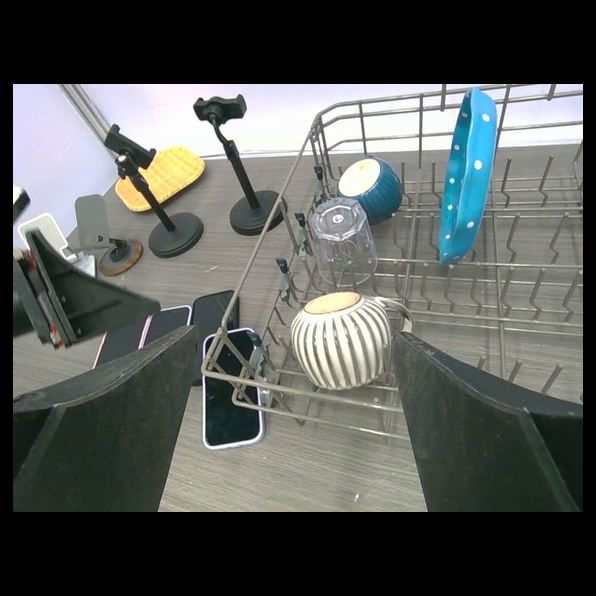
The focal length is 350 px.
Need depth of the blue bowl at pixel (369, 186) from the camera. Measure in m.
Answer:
0.449
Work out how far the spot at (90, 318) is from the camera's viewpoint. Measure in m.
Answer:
0.305
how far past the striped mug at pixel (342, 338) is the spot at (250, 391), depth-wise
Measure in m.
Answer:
0.127
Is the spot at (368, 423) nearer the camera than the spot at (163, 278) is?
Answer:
Yes
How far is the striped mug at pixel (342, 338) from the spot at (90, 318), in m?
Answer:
0.222
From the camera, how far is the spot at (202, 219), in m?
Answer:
0.697
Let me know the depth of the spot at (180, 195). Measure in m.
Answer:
0.768
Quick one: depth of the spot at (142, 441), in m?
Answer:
0.100
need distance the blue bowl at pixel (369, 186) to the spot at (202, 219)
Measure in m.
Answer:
0.378
